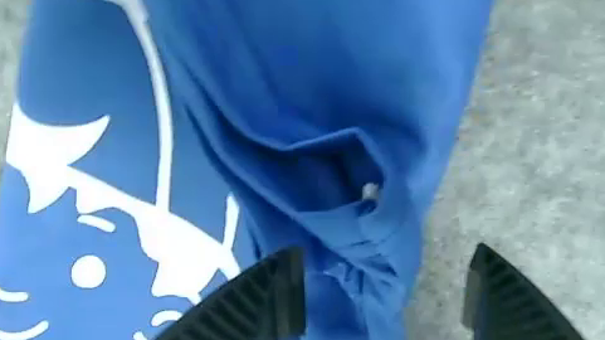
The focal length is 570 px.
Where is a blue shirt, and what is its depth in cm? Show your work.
Position in the image: (315, 53)
Endpoints: (11, 127), (431, 197)
Size in the image = sqrt((431 - 11)^2 + (197 - 127)^2) = 426 px
Real size ≈ 11.5 cm
Distance from the camera = focal length * real size / size in the image = 570 * 11.5 / 426 = 15.4 cm
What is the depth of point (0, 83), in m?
0.169
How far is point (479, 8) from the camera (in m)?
0.140
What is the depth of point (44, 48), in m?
0.147
